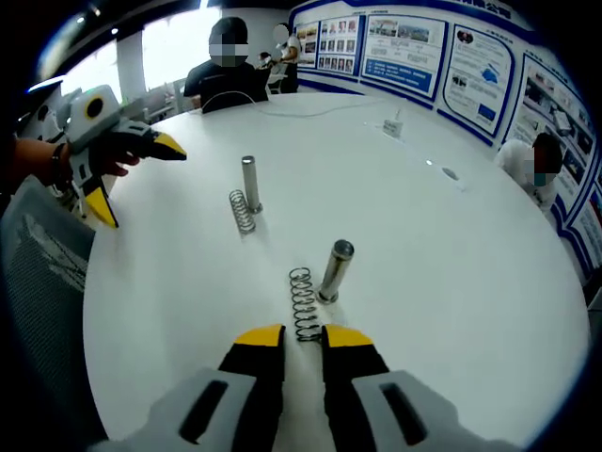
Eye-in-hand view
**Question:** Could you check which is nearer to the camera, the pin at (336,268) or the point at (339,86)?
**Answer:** The pin at (336,268).

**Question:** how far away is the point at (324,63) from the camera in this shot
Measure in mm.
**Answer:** Approximately 2501 mm.

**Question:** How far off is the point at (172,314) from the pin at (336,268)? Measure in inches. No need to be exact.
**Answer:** Approximately 5 in.

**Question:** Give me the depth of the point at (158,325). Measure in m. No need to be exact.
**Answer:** Approximately 0.11 m.

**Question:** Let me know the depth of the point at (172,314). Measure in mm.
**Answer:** Approximately 118 mm.

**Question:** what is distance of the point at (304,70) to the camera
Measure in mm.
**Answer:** Approximately 3023 mm.

